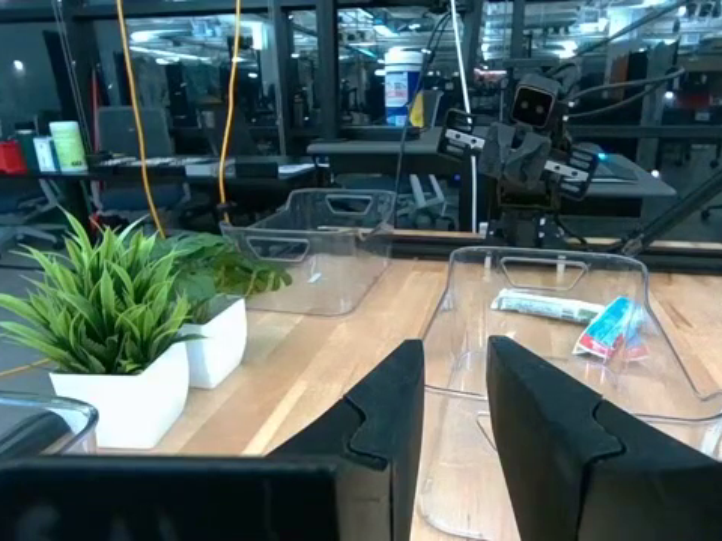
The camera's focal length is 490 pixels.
Q1. Point (697,417) from point (650,62), distance?
[a] 2.32 m
[b] 3.39 m
A1. b

Q2. What depth does the camera see point (697,417) at?
[a] 0.37 m
[b] 0.21 m
[c] 0.07 m
[d] 0.12 m
A2. a

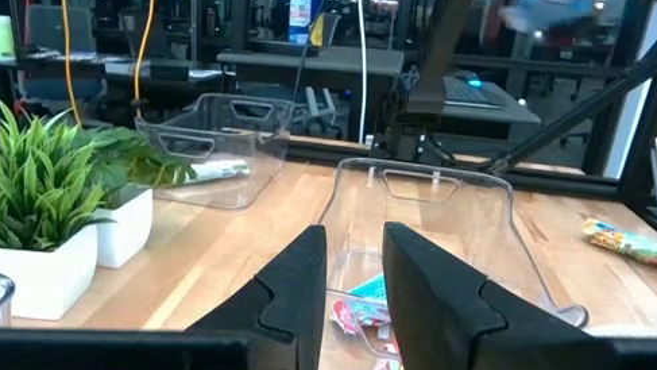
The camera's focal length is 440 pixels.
Q3. Point (565,234) from point (96,297), distance?
[a] 0.57 m
[b] 1.14 m
A3. a

Q4. What depth does the camera see point (486,135) at?
[a] 2.01 m
[b] 3.84 m
[c] 1.05 m
A4. c

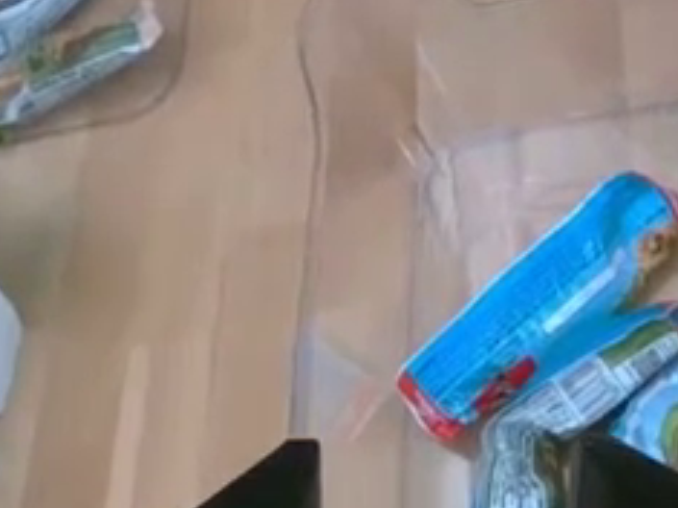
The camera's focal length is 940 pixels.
Q5. Point (318,292) from point (630,122), distance?
[a] 1.19 m
[b] 0.15 m
[c] 0.60 m
[d] 0.30 m
A5. b

Q6. What depth does the camera see point (630,122) at?
[a] 0.40 m
[b] 0.20 m
A6. a

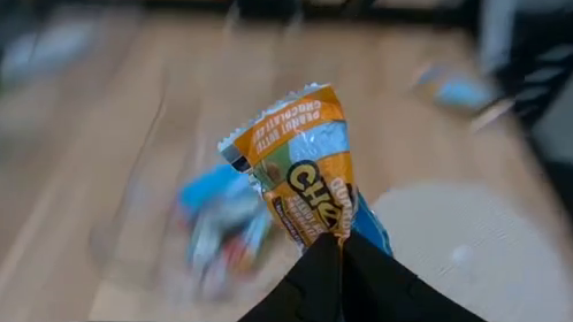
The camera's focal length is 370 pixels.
Q7. Point (85,84) from point (69,225), distance?
[a] 0.24 m
[b] 0.15 m
[c] 0.10 m
[d] 0.38 m
A7. a

Q8. What depth does the camera see point (186,190) at?
[a] 0.17 m
[b] 0.37 m
A8. b

